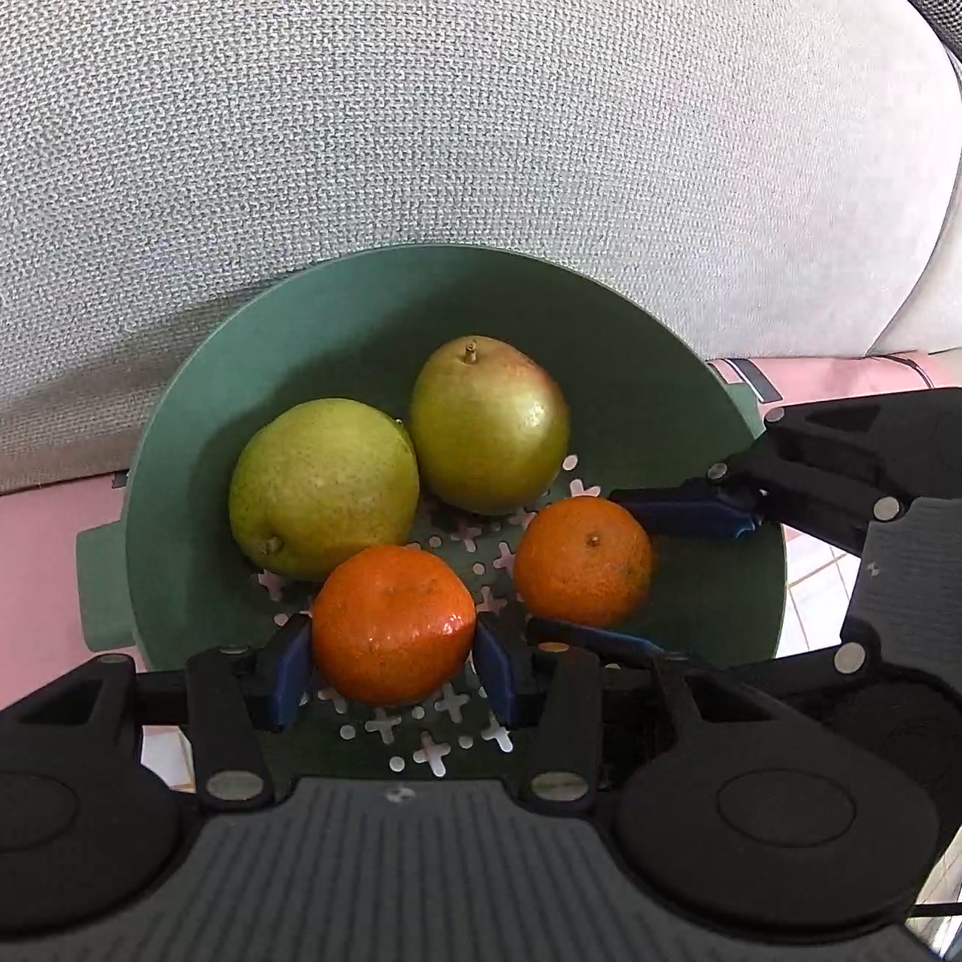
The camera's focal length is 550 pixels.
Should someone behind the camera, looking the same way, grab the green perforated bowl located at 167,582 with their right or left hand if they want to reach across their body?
right
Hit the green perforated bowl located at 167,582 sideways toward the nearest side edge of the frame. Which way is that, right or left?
left
